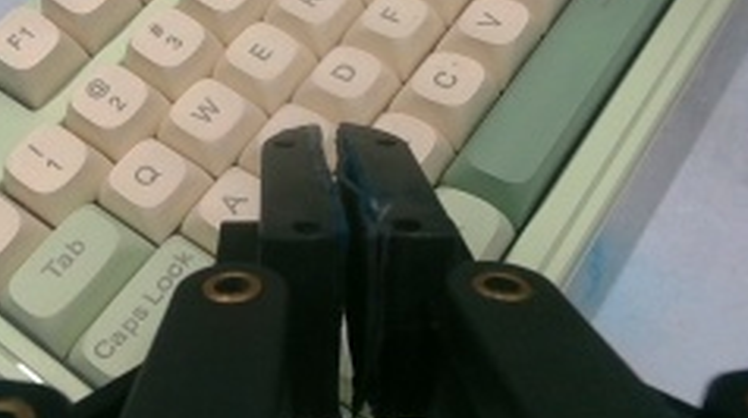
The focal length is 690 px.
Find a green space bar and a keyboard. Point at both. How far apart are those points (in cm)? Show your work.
Green space bar: pixel (510, 158), depth ≈ 13.2 cm
Keyboard: pixel (466, 1), depth ≈ 15.7 cm
Gap across the image ≈ 3.9 cm
Depth gap = 15.7 − 13.2 = 2.5 cm
Distance = √(gap across the image² + depth gap²) = √(3.9² + 2.5²) = 4.6 cm
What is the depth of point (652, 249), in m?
0.15
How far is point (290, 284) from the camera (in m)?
0.07
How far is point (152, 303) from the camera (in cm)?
12.5
